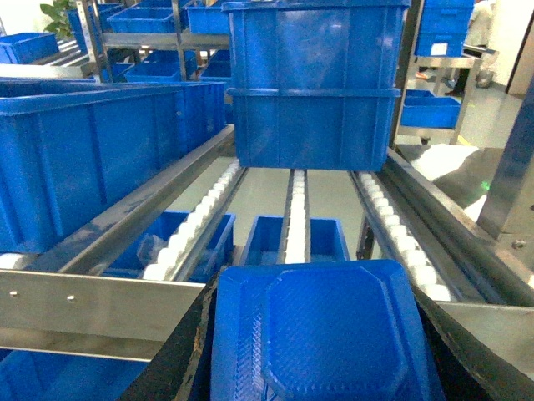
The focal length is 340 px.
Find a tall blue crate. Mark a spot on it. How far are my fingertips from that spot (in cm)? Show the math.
Where the fingertips would meet: at (303, 286), depth ≈ 10.0 cm
Tall blue crate: at (313, 83), depth ≈ 68.0 cm
Forward = object depth - fingertip depth = 68.0 - 10.0 = 58.0 cm
Right of the fingertips ≈ 7.0 cm
Down from the fingertips ≈ -27.6 cm
Straight-line distance = √(forward² + right² + down²) = √(58.0² + 7.0² + (-27.6)²) = 64.6 cm
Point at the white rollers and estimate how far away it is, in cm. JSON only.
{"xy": [296, 217], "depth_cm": 51.8}
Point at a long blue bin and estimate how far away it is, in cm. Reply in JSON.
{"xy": [92, 159], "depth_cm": 46.1}
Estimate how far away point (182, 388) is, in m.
0.060
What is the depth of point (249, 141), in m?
0.745
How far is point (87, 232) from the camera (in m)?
0.401
